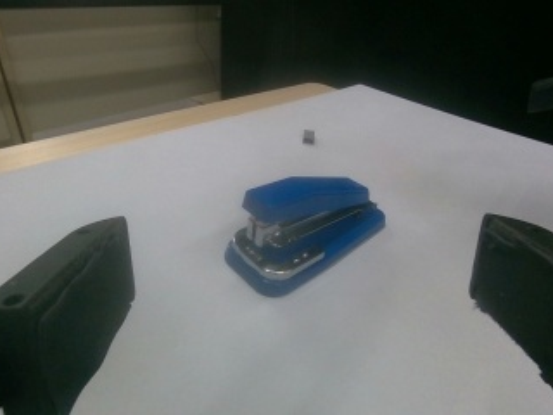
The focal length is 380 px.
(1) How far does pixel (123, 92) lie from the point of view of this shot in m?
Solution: The depth at pixel (123, 92) is 1.522 m.
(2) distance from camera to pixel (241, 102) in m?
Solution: The depth of pixel (241, 102) is 0.594 m.
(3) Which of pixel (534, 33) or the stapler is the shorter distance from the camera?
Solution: Of pixel (534, 33) and the stapler, the one in front from the camera's view is the stapler.
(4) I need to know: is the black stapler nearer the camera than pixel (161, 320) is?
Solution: I can't spot any black stapler.
